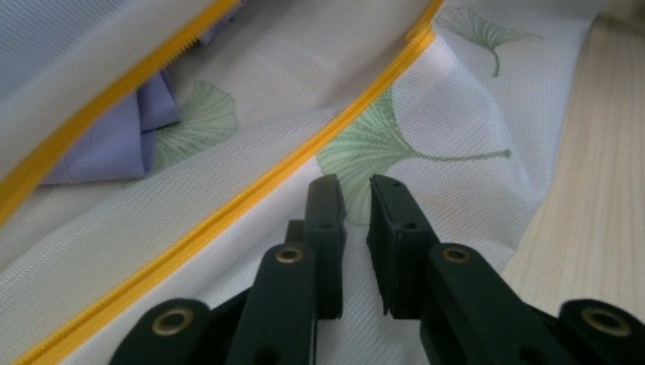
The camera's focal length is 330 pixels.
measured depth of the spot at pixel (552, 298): 116 mm
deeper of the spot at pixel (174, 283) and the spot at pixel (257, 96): the spot at pixel (257, 96)
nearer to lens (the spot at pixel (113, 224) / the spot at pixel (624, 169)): the spot at pixel (113, 224)
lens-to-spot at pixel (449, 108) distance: 133 mm
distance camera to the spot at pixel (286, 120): 126 mm
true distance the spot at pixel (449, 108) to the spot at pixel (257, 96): 78 mm
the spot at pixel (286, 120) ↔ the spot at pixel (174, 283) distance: 68 mm
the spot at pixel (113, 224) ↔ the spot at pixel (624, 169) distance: 200 mm
